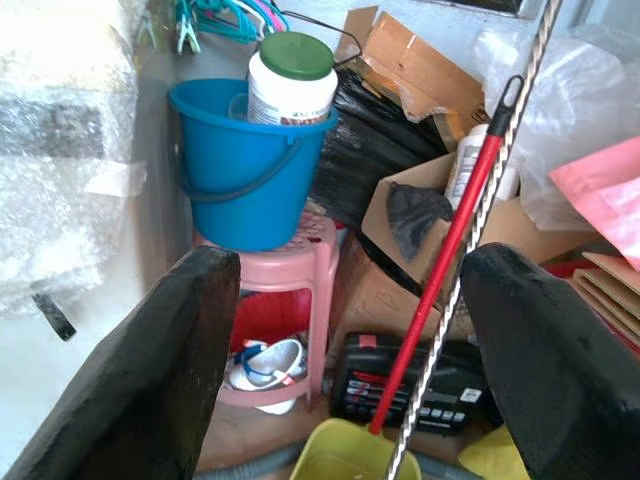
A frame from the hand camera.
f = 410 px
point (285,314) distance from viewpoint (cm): 94.2
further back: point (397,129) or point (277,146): point (397,129)
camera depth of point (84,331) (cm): 50.2
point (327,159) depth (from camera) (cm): 86.3
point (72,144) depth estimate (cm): 37.8
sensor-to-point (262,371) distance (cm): 87.4
